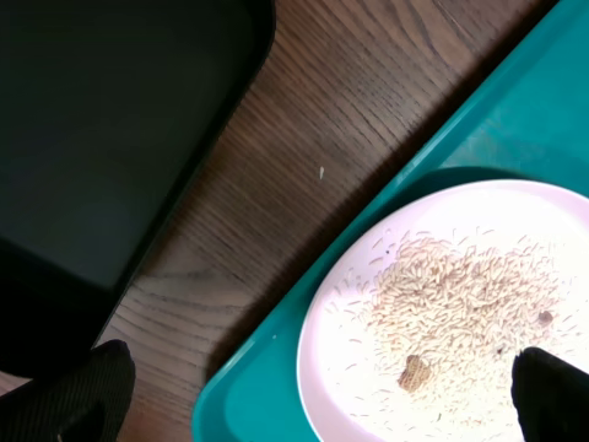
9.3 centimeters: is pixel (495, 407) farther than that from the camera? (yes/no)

Yes

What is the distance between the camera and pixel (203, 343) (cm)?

Approximately 21.8 centimeters

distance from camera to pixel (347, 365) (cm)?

Approximately 20.4 centimeters

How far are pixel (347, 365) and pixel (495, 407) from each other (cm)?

Approximately 9.1 centimeters

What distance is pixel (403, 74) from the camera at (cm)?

Approximately 17.8 centimeters

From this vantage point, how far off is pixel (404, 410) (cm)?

Approximately 21.3 centimeters

